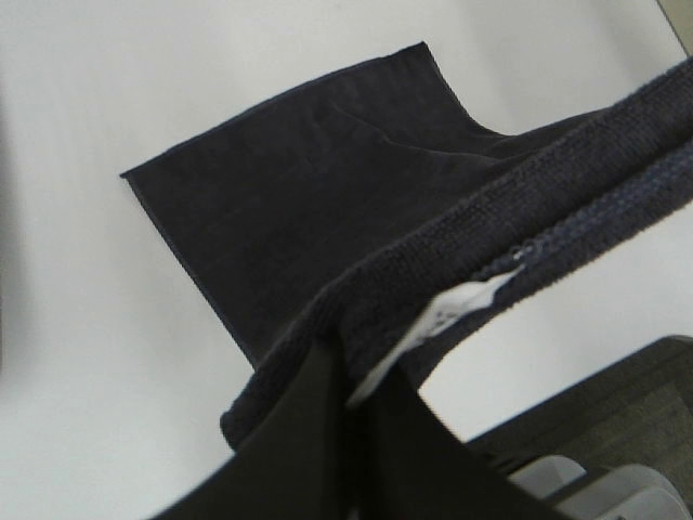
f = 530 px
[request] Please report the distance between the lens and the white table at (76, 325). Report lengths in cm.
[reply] Approx. 42.0 cm.
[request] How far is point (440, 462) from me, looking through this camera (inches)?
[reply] Approx. 2.8 in.
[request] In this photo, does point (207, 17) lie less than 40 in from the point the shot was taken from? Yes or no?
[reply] Yes.
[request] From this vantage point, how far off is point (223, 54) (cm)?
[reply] Approx. 51.6 cm.
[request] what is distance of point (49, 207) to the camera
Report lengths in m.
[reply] Approx. 0.445 m.
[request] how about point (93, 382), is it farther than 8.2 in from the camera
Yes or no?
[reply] Yes.
